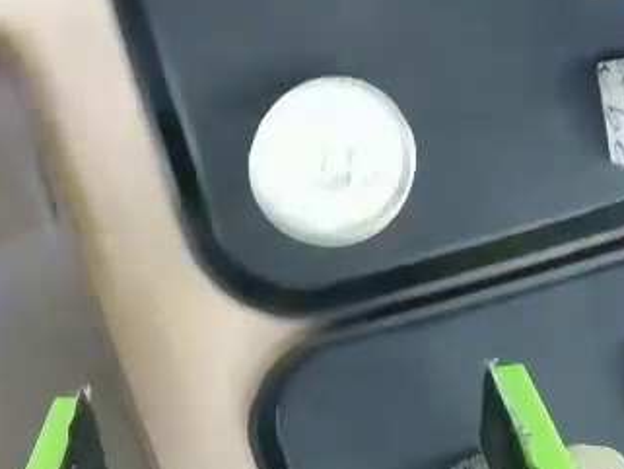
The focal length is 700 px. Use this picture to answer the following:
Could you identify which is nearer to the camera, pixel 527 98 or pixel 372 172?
pixel 372 172

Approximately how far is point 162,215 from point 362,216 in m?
0.15

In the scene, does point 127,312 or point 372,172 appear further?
point 127,312

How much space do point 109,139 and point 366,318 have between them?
15.6 cm

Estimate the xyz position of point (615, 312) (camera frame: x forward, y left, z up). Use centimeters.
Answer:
(35.5, -16.4, -4.3)

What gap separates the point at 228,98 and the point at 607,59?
0.617ft

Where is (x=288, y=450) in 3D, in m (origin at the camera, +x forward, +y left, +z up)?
(0.374, 0.012, -0.119)

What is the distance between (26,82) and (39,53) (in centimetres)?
1.6

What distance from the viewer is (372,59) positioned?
12.65 inches

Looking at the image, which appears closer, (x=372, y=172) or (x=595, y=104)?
(x=372, y=172)

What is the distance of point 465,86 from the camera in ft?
1.06

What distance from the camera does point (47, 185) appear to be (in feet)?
1.10

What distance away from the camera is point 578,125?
1.081 feet

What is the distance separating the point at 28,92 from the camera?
324 mm

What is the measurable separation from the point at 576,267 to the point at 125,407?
0.826 feet

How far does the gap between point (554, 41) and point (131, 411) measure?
0.959ft

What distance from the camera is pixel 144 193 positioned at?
339 millimetres

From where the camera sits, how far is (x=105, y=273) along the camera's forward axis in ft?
1.14

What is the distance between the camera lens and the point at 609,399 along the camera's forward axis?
369mm

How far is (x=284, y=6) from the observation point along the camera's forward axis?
1.033 feet

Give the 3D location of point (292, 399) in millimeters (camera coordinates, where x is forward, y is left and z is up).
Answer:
(366, 10, -88)
